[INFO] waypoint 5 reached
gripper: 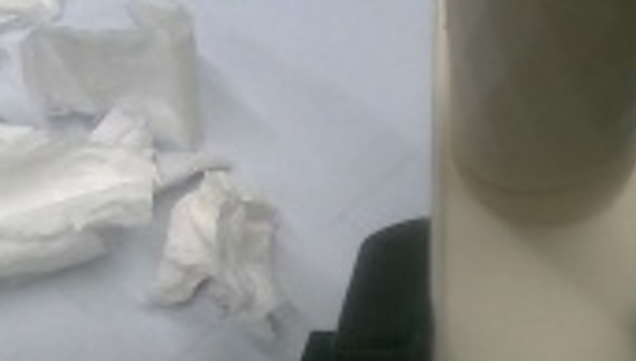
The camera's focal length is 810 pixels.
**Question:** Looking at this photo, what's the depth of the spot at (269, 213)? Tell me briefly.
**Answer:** Roughly 25.5 cm from the viewpoint.

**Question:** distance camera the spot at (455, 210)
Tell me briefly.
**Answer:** Close to 9.7 cm.

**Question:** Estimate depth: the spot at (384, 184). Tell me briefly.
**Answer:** Somewhere near 27.4 cm.

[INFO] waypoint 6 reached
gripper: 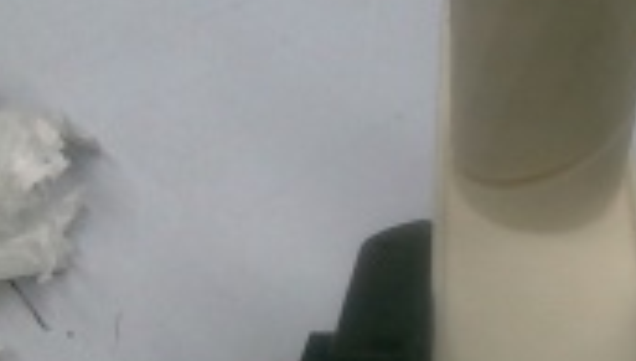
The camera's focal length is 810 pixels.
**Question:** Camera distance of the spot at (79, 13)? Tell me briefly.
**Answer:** It's about 33.3 cm away.

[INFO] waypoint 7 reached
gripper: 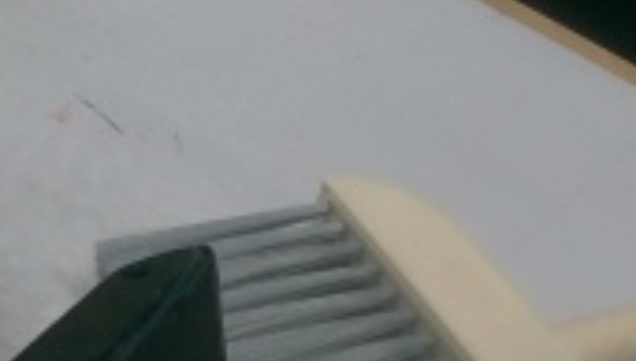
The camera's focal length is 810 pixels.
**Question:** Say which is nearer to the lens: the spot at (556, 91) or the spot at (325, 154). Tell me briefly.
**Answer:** The spot at (325, 154) is nearer the lens.

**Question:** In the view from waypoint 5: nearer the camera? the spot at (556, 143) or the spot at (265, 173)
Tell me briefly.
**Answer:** The spot at (556, 143) is closest.

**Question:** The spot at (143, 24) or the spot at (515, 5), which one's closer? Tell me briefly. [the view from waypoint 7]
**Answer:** Should be the spot at (143, 24).

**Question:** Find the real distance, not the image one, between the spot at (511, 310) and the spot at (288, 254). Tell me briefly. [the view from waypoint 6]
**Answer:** Somewhere around 15.8 cm.

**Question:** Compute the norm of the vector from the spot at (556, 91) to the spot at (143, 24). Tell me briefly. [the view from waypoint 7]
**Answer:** Roughly 20.3 cm.

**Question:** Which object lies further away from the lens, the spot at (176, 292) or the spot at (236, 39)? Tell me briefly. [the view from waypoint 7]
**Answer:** Farther: the spot at (236, 39)

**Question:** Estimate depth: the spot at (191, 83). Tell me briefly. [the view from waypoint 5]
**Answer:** 26.6 cm or so.

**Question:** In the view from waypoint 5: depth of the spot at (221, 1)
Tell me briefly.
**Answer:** Close to 33.2 cm.

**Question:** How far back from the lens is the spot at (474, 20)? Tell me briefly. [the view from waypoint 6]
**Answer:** Roughly 8.7 cm from the viewpoint.

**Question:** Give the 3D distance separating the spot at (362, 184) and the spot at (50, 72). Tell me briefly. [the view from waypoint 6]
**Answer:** The distance is about 11.8 cm.

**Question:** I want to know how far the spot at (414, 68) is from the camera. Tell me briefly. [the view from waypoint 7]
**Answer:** The spot at (414, 68) sits about 39.0 cm away.

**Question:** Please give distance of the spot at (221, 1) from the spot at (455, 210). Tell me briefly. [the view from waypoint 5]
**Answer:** Approximately 25.1 cm.

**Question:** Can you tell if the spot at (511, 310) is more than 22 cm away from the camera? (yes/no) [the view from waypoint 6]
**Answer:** no

